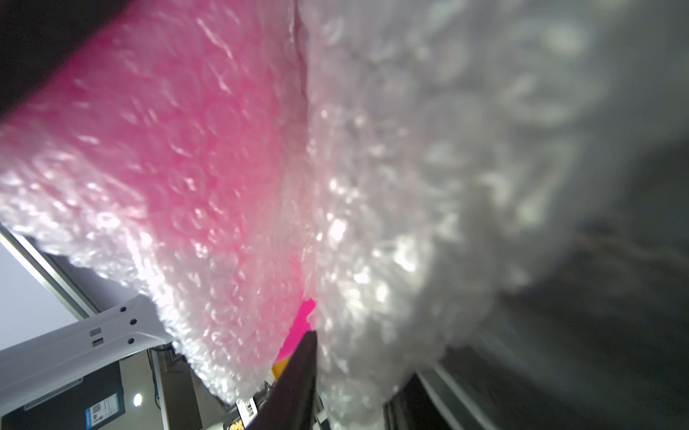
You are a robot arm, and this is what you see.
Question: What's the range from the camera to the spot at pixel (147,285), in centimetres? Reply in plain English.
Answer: Measured from the camera, the spot at pixel (147,285) is 7.9 centimetres away.

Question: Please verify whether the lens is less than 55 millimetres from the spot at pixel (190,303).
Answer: No

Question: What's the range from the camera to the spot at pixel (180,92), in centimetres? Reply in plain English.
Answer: The estimated depth of the spot at pixel (180,92) from the camera is 5.7 centimetres.

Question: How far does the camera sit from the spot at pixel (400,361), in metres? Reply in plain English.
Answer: Measured from the camera, the spot at pixel (400,361) is 0.066 metres away.

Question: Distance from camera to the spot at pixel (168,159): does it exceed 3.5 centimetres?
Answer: Yes

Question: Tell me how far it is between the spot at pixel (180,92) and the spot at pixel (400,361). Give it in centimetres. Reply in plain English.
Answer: Between the spot at pixel (180,92) and the spot at pixel (400,361), the distance is 8.4 centimetres.

